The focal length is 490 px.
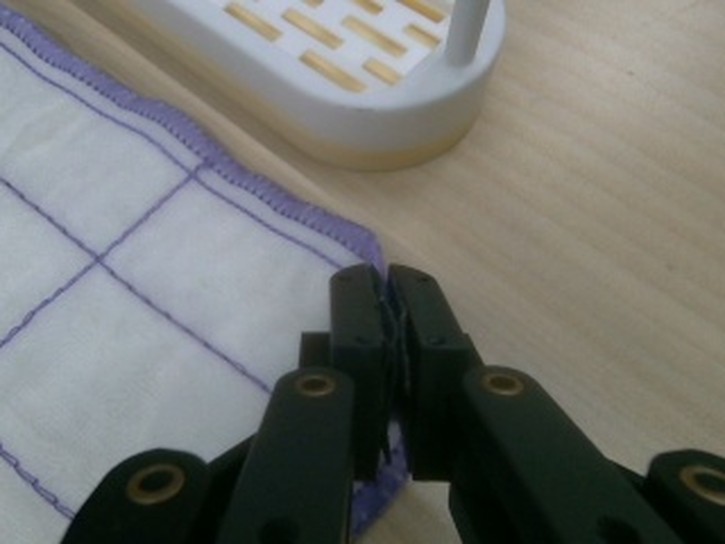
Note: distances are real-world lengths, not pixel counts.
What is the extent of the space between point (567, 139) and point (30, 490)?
0.163 metres

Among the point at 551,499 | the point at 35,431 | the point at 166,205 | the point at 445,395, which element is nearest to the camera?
the point at 551,499

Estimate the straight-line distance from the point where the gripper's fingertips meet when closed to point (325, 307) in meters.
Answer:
0.014

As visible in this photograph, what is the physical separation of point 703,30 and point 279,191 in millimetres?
143

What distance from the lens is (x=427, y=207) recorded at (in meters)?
0.134

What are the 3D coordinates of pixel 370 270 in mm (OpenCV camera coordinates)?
(1, 0, 101)

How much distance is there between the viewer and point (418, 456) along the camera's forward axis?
7.8 centimetres

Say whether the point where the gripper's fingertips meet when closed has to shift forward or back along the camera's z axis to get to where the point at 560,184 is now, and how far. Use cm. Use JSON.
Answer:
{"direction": "forward", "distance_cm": 2.5}

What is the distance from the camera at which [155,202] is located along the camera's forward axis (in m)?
0.133

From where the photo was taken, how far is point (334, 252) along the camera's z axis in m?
0.128

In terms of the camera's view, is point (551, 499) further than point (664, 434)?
No

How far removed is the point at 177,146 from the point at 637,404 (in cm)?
13.6

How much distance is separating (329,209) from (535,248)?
5.5cm

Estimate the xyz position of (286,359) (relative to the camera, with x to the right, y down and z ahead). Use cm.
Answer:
(-1.8, 2.1, 11.7)

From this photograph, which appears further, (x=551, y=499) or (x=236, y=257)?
(x=236, y=257)

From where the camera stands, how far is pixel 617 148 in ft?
0.469

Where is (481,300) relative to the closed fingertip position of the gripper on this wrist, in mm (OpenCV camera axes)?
(28, -2, 11)

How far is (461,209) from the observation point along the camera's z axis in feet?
0.440

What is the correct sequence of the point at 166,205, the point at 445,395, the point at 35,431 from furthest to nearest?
1. the point at 166,205
2. the point at 35,431
3. the point at 445,395

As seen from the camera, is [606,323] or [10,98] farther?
[10,98]

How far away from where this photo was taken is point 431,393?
77 millimetres

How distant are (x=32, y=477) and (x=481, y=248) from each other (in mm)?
120

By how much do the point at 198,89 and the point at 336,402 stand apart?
4.71 inches

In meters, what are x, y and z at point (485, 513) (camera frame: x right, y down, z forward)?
(0.016, 0.031, 0.064)

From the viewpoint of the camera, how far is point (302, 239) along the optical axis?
12.9 centimetres

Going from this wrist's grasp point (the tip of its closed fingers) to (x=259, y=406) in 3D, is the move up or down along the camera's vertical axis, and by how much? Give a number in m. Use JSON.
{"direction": "down", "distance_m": 0.023}

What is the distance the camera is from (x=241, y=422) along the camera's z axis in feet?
0.363
